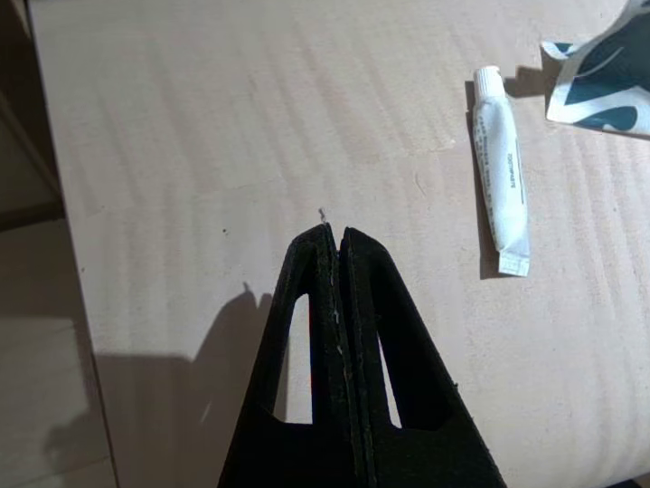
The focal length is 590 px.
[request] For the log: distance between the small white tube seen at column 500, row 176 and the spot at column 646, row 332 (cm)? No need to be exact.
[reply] 8 centimetres
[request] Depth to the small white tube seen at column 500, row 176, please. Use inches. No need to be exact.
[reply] 8 inches
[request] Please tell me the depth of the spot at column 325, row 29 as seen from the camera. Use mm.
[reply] 213 millimetres
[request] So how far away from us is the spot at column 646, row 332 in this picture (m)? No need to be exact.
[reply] 0.21 metres
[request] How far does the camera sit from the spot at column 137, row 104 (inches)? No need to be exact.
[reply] 8 inches
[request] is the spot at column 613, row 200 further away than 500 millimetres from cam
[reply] No
